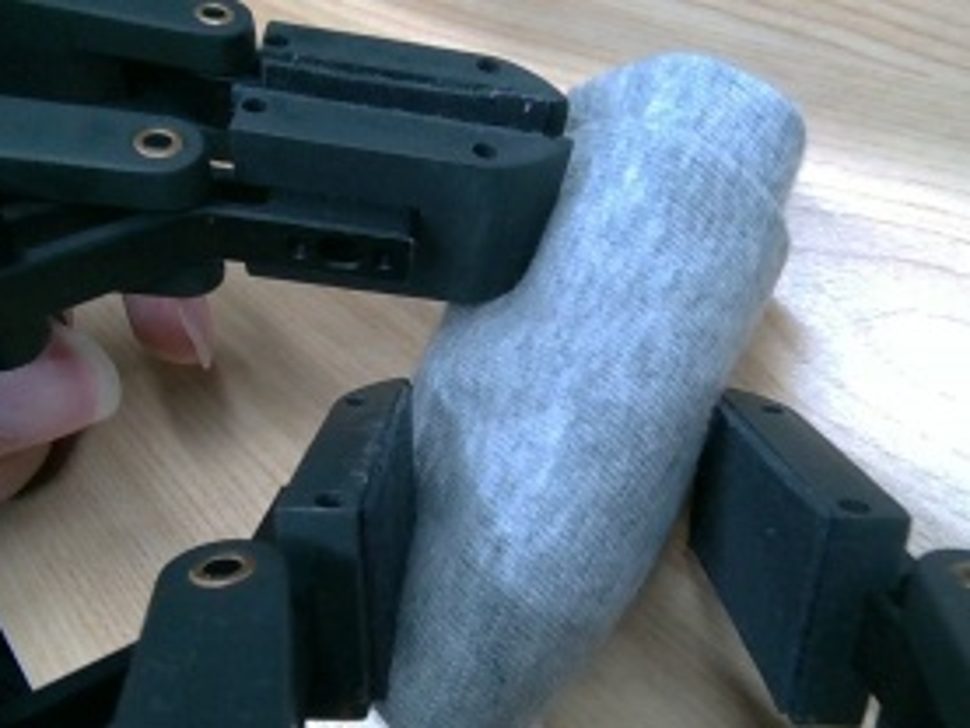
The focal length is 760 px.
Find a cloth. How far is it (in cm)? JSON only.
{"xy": [628, 295], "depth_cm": 8.0}
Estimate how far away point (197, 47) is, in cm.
10.2
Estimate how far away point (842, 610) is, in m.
0.068
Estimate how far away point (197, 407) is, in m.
0.157
